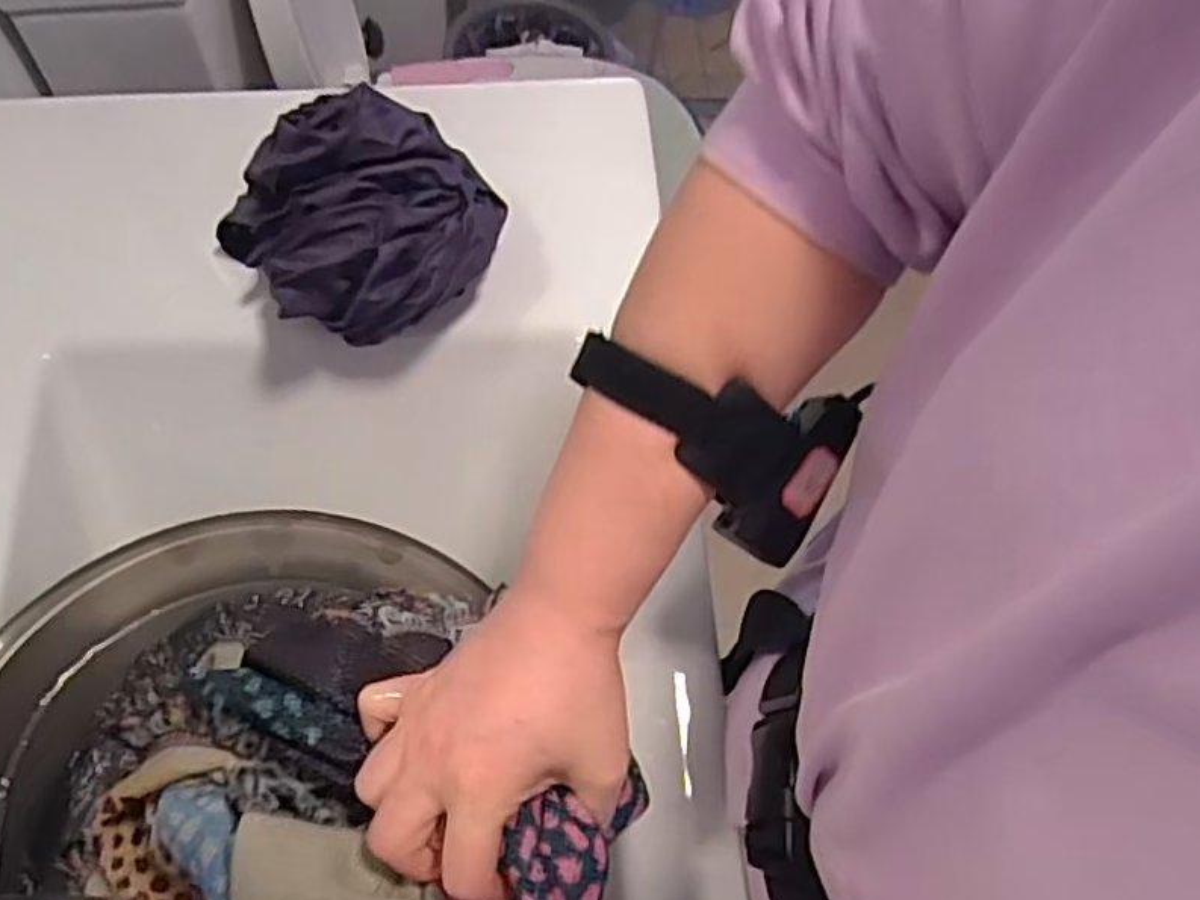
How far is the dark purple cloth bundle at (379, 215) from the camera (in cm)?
50.6
